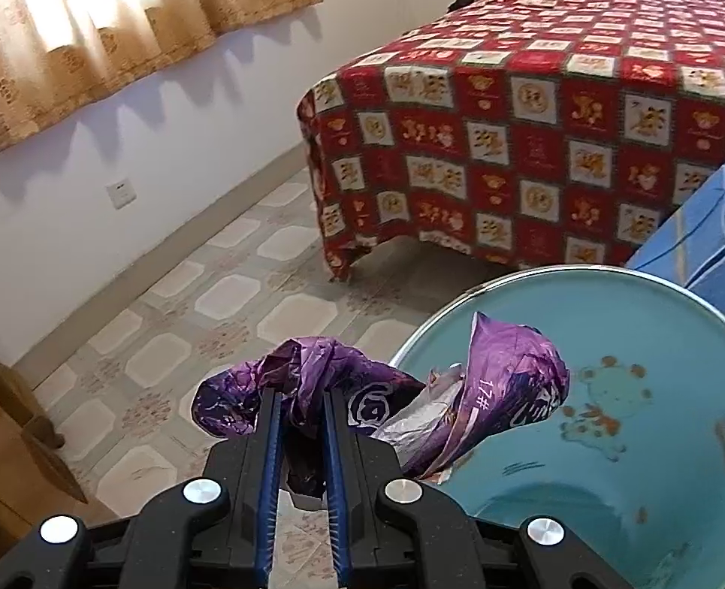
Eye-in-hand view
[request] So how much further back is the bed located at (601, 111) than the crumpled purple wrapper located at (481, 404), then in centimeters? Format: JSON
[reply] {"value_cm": 48.3}
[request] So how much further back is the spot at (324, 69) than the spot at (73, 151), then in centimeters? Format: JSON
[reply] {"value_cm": 84.6}
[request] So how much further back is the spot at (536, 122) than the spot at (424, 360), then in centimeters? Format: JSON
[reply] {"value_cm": 46.1}
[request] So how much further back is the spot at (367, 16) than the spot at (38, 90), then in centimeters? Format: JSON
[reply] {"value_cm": 120.4}
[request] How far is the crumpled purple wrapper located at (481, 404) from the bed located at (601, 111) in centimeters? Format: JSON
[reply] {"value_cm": 67.9}
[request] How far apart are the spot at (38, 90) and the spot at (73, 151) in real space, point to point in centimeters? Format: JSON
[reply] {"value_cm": 24.9}
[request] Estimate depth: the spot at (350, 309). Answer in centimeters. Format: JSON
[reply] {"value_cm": 123.0}
